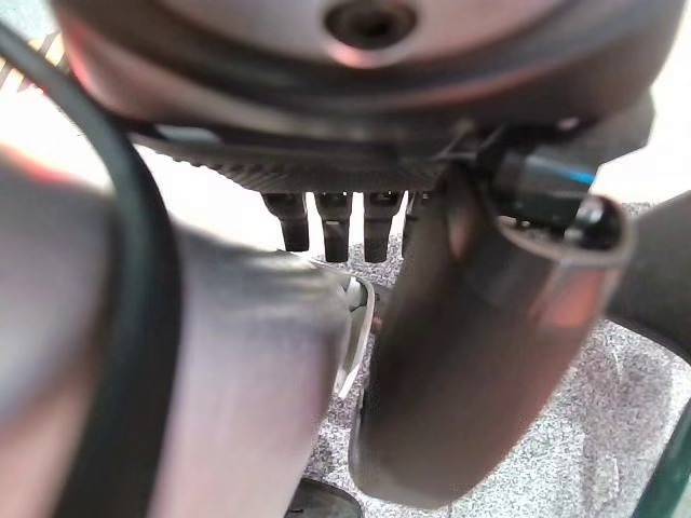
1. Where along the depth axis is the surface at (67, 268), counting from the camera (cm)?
5.3cm
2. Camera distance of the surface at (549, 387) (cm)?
6.9cm
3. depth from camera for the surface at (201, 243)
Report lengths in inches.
3.0in
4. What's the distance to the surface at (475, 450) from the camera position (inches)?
3.1in
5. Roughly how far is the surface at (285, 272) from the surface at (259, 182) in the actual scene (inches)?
1.3in
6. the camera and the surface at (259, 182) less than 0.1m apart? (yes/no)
yes
